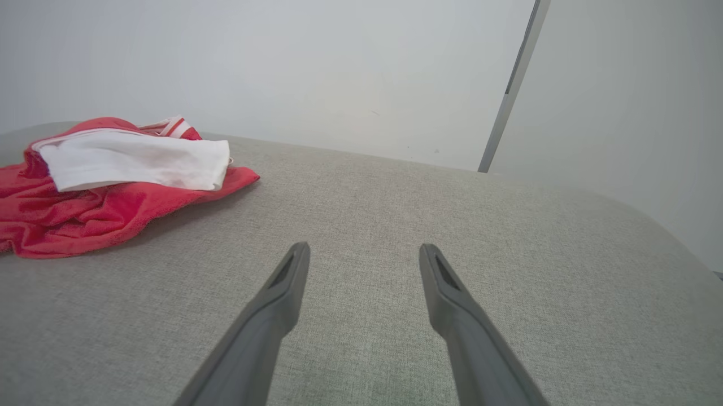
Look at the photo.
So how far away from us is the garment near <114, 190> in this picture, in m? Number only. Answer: 0.227
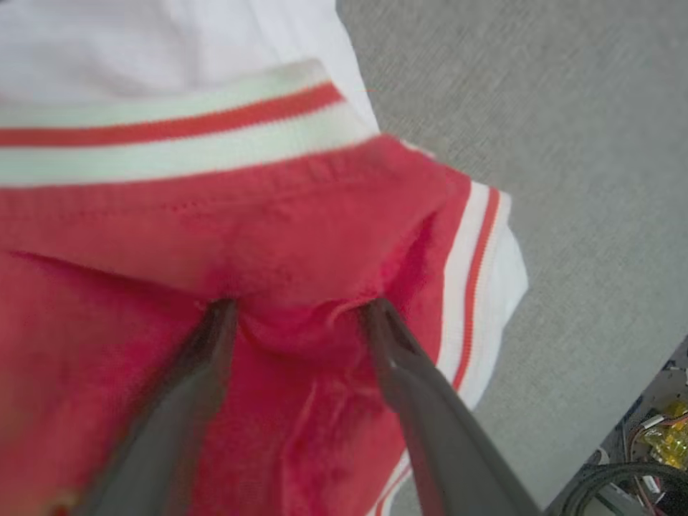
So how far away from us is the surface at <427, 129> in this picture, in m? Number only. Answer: 0.138
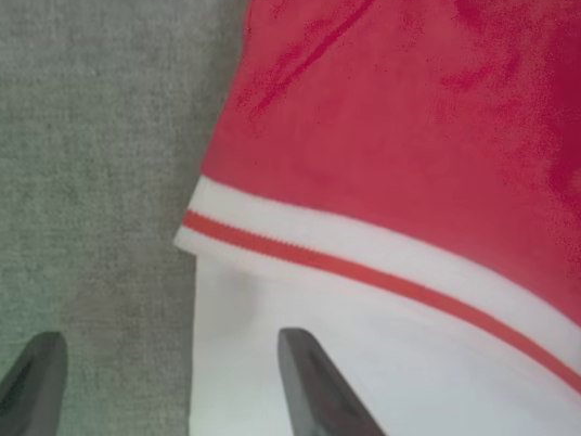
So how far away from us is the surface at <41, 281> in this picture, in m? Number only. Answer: 0.115
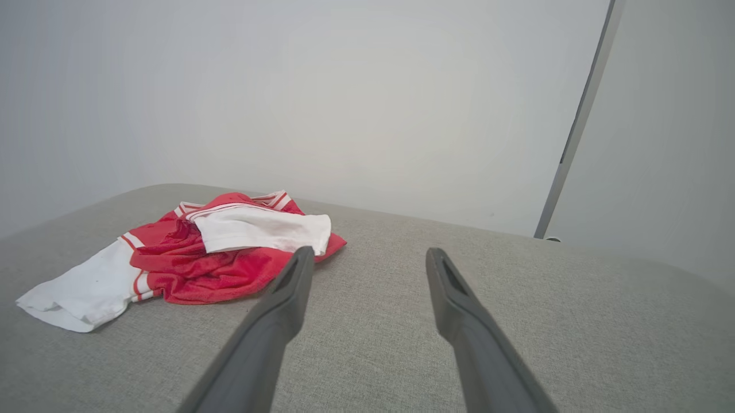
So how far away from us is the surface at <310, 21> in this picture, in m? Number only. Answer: 0.621
